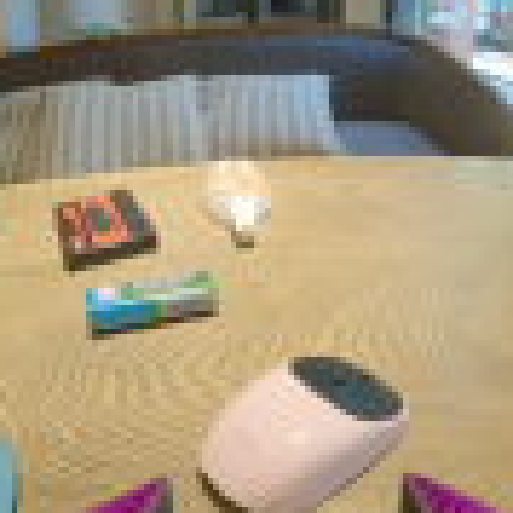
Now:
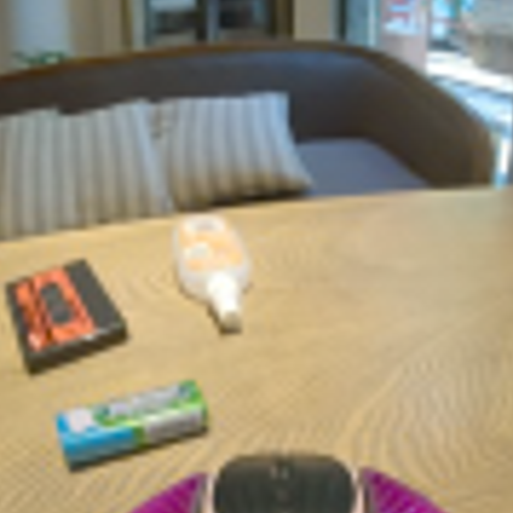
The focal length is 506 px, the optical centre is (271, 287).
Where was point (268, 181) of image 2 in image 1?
[303, 147]
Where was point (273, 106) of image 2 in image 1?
[316, 86]
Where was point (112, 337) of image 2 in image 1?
[142, 244]
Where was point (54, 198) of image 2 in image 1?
[103, 157]
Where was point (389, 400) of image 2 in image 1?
[376, 303]
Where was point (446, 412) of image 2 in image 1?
[426, 316]
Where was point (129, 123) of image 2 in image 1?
[178, 94]
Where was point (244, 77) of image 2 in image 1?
[289, 57]
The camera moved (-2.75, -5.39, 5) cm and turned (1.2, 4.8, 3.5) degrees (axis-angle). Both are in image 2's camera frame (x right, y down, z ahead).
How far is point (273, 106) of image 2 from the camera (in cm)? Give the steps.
In image 1: (316, 86)
Lens distortion: too large to triangulate
Estimated depth ≈ 125.3 cm
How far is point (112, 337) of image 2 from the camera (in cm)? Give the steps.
In image 1: (142, 244)
Lens distortion: too large to triangulate
Estimated depth ≈ 33.7 cm
